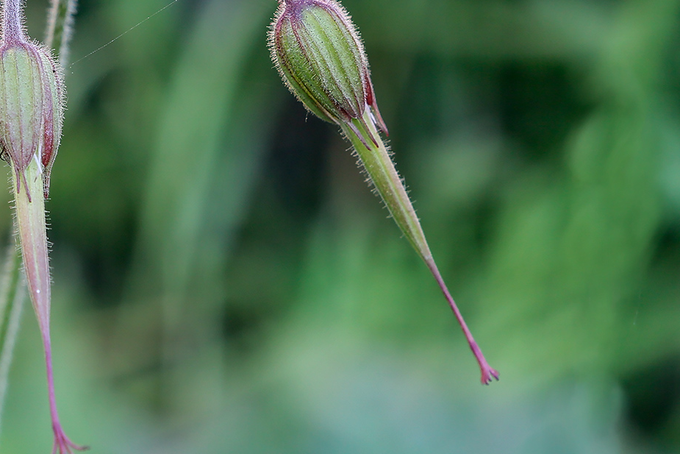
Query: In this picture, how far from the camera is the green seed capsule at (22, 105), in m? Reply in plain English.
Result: In this image, the depth of the green seed capsule at (22, 105) is roughly 0.099 m.
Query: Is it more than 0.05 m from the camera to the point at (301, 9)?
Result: Yes.
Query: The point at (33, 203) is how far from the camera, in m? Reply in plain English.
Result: In this image, the depth of the point at (33, 203) is roughly 0.099 m.
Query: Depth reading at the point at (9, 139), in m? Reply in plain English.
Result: The z-distance from the camera to the point at (9, 139) is 0.099 m.
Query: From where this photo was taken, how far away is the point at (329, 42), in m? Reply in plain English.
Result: The point at (329, 42) has a depth from the camera of 0.106 m.
